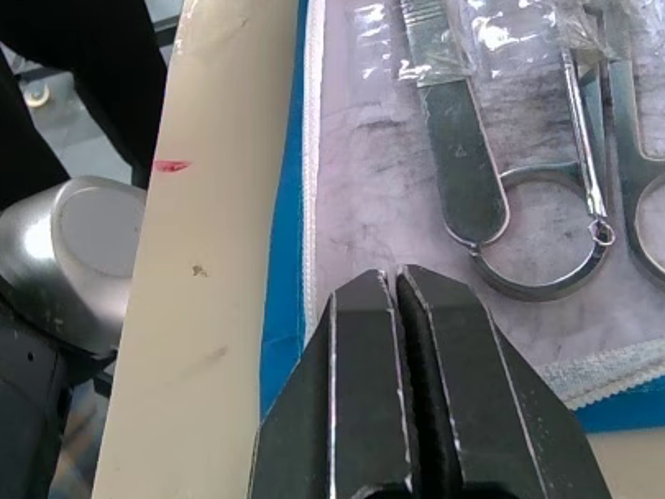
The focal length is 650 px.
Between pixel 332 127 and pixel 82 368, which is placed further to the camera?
pixel 82 368

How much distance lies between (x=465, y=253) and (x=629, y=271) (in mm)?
26

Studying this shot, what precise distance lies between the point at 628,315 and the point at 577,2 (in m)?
0.076

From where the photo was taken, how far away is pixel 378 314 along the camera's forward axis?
76mm

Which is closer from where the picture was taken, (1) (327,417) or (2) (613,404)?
(1) (327,417)

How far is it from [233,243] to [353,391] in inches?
2.68

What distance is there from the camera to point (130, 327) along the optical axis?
0.123 m

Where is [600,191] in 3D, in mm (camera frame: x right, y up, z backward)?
(46, 10, -109)

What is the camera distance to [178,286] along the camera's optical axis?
126mm

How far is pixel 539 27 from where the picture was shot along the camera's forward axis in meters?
0.136

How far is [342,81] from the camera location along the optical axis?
13.9 cm

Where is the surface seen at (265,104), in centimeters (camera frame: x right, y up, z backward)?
(-1.6, 3.3, -14.8)

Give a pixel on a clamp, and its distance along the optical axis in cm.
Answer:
[623,104], 11.8 cm

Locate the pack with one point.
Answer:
(284,270)

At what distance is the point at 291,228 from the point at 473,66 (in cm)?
5.1

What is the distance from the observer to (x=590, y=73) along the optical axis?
124 mm

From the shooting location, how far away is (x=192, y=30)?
0.182 m

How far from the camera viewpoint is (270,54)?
160 millimetres

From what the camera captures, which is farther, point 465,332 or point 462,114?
point 462,114
